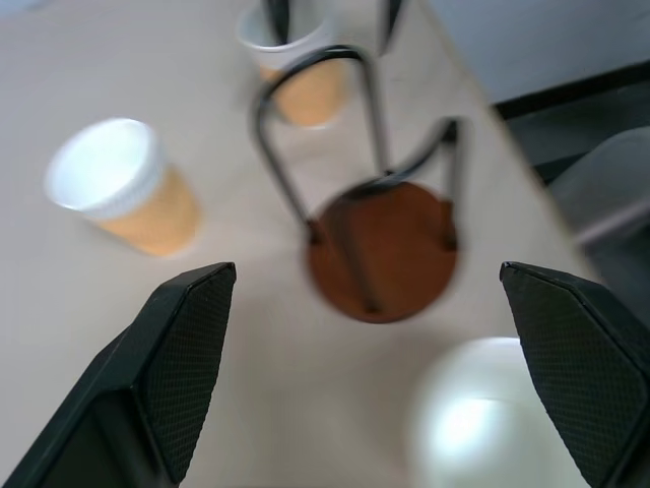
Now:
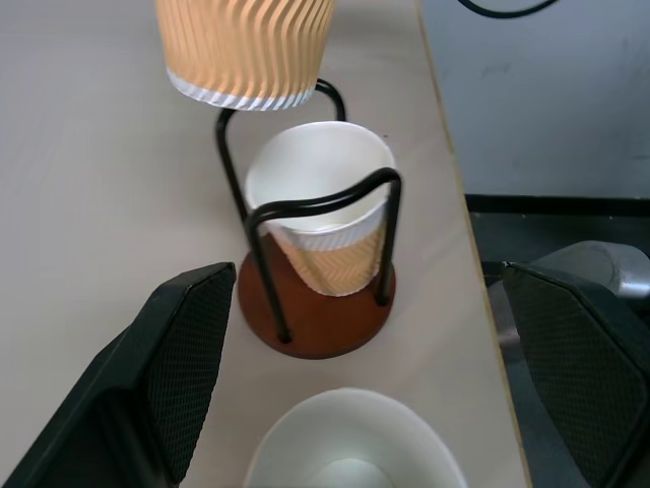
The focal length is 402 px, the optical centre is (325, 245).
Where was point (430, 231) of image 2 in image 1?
[474, 162]
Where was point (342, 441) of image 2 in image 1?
[470, 389]
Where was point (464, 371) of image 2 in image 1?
hidden
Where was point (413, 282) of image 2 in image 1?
[475, 217]
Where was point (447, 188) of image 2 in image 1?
[476, 113]
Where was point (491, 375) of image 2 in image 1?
hidden
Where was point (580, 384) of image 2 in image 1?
on the gripper
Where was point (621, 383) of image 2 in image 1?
on the gripper
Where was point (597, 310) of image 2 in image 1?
on the gripper
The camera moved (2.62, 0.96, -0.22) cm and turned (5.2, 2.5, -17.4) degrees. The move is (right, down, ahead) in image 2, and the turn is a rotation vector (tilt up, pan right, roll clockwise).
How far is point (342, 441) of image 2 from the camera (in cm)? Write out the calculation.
Same point in image 1: (470, 389)
Lens distortion: small
Corrected for the turn = (470, 389) rotated by (-5.2, -2.5, 17.4) degrees = (400, 465)
Parallax in x = 400 - 342 = 58 px
Pixels from centre = 400 - 325 = 75 px
Depth = (focal length * move right - pixels from centre * move ahead) / parallax = (402 * 2.62 - 75 * (-0.22)) / 58 = (1053.24 - (-16.5)) / 58 = 1069.74 / 58 = 18.4 cm
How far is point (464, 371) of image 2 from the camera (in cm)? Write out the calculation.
Same point in image 1: hidden, so can't triangulate
Depth by eye ≈ 23.6 cm
